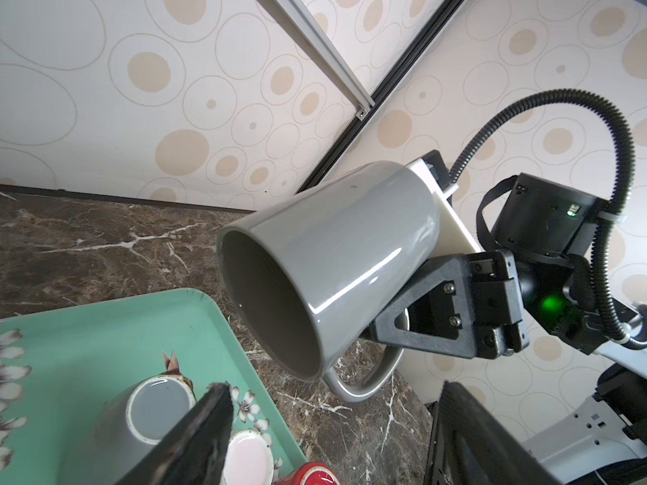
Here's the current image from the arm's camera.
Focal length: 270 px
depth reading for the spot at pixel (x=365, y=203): 133 millimeters
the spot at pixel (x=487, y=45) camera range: 688 millimeters
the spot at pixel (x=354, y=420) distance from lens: 514 millimeters
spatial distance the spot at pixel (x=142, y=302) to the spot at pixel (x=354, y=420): 410 millimeters
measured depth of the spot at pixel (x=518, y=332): 172 millimeters
